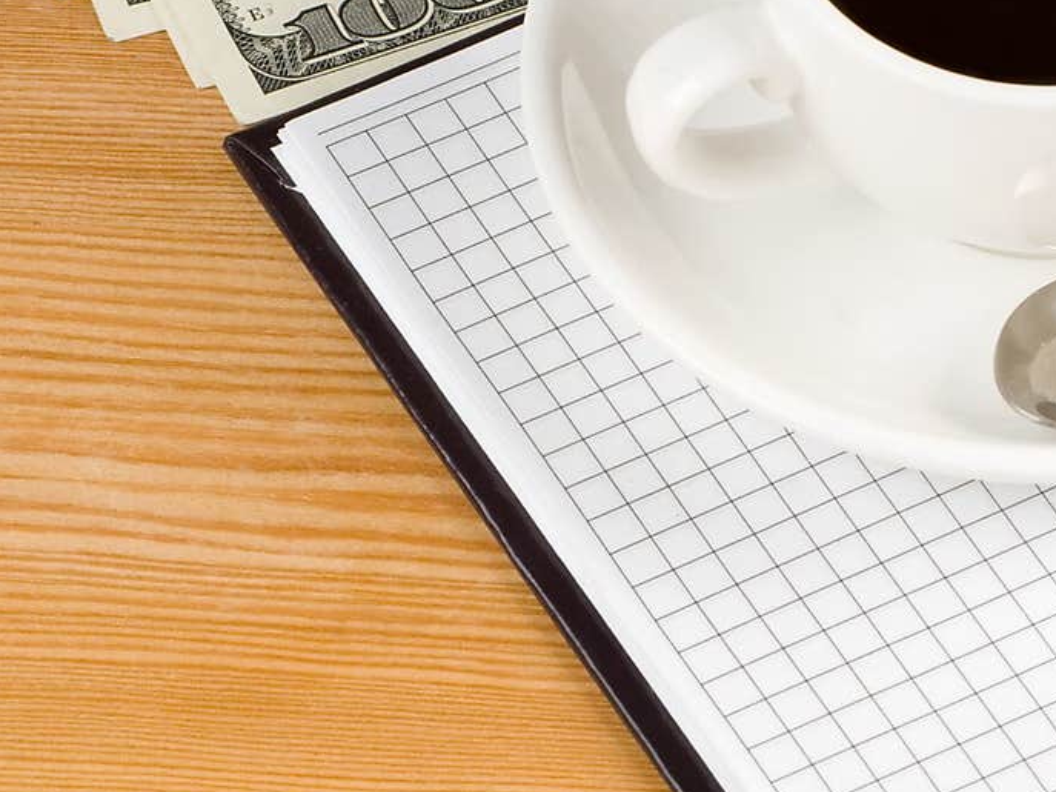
Query: If I drew a straight line from the coffee cup handle at pixel [700, 85] to the point at [801, 712], how long would it be?
Result: Roughly 78 mm.
Query: i need the depth for the coffee cup handle
Result: Looks like 334 mm.
Query: Give me the depth of the point at [801, 712].
Result: Its depth is about 351 mm.
Query: Looking at this photo, what's the depth of the point at [265, 479]?
Result: Its depth is about 383 mm.
Query: The point at [397, 483] is how far from the point at [109, 686]?
Result: The distance is about 47 mm.
Query: How far away from the viewer does the point at [397, 483] sit?
Result: I'd say 381 mm.
